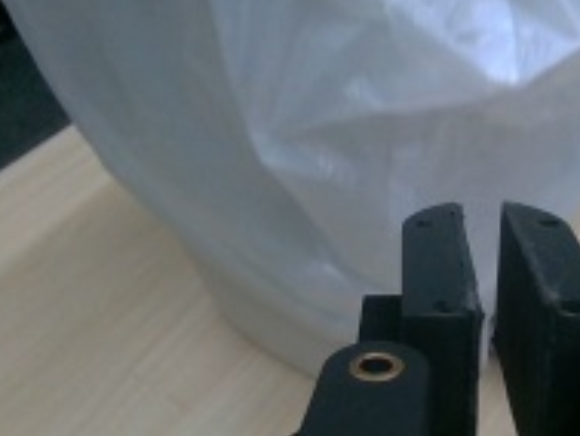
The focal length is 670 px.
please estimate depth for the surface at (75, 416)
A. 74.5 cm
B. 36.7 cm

B. 36.7 cm

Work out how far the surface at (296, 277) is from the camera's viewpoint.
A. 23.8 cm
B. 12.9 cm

A. 23.8 cm

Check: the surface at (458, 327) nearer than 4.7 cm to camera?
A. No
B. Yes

A. No

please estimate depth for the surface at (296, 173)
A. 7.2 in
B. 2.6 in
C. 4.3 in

A. 7.2 in

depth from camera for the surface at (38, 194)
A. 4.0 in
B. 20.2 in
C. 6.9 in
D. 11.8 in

B. 20.2 in

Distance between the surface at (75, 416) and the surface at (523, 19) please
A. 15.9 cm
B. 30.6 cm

B. 30.6 cm

